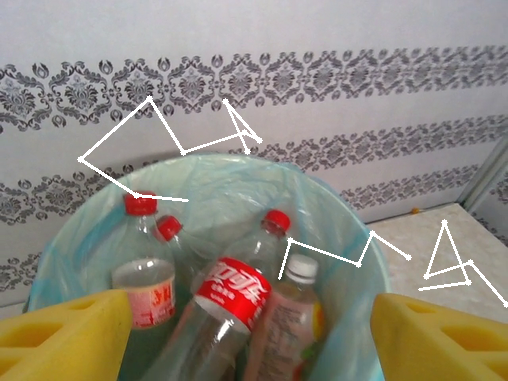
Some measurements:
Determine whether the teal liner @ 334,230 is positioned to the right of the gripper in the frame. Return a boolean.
True

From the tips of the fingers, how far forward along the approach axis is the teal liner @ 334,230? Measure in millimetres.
188 millimeters forward.

